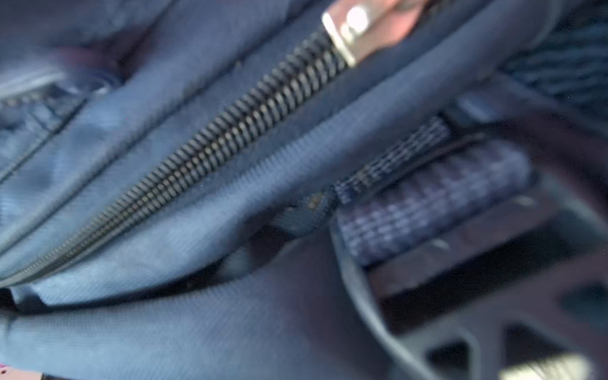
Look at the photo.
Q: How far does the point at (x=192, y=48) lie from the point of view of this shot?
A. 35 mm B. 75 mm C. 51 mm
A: C.
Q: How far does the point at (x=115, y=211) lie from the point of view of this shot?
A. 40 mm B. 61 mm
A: B.
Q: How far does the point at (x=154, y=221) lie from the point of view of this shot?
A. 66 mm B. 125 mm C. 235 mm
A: A.
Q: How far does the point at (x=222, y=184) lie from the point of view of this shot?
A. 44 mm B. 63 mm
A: B.
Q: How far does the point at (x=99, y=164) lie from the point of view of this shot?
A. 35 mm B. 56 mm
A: B.
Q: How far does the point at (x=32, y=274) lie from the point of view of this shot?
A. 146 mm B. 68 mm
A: B.
